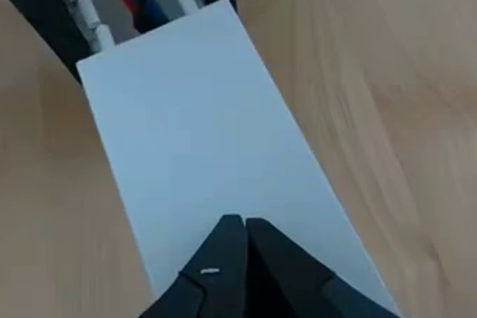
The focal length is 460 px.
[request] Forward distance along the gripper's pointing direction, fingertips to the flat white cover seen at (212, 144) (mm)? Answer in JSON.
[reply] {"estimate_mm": 8}
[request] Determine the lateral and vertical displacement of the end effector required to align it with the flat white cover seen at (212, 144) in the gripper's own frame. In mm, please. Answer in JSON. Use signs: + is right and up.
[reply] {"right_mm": -7, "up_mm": 21}
